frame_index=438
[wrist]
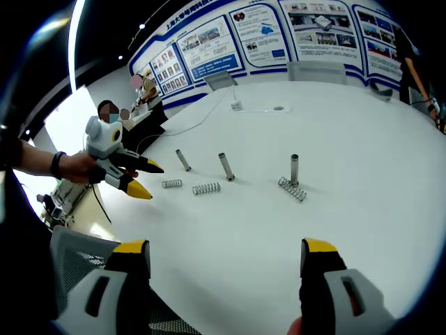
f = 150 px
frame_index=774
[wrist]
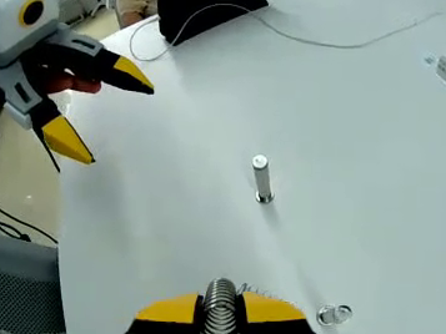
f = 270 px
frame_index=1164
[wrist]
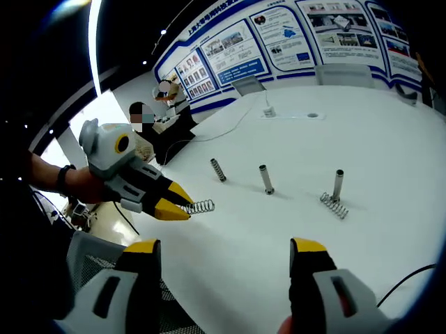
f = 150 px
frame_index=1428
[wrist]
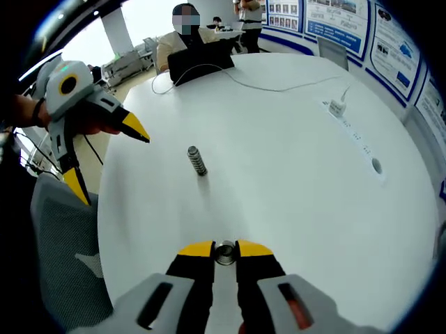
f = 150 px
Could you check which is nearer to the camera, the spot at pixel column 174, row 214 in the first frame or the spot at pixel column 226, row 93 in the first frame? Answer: the spot at pixel column 174, row 214 in the first frame
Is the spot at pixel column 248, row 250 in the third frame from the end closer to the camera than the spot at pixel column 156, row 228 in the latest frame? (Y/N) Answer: N
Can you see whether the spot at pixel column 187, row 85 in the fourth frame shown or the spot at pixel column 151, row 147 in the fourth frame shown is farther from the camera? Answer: the spot at pixel column 187, row 85 in the fourth frame shown
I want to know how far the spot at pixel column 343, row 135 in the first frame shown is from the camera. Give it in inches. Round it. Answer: 11 inches
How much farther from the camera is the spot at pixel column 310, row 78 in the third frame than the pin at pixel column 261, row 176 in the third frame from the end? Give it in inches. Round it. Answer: 51 inches
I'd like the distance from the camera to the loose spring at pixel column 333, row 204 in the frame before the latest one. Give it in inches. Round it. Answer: 7 inches
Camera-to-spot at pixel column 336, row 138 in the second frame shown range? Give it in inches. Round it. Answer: 10 inches
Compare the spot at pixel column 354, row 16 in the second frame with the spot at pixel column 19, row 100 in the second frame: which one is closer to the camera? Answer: the spot at pixel column 19, row 100 in the second frame
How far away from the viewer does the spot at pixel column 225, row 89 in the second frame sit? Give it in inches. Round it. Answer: 13 inches
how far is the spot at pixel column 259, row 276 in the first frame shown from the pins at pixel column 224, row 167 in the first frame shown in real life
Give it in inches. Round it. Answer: 7 inches
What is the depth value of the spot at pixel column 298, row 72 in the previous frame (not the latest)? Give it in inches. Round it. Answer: 61 inches
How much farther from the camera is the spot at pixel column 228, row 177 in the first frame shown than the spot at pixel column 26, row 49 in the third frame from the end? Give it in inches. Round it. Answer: 4 inches
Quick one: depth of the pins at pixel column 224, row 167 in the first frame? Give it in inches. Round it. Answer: 10 inches
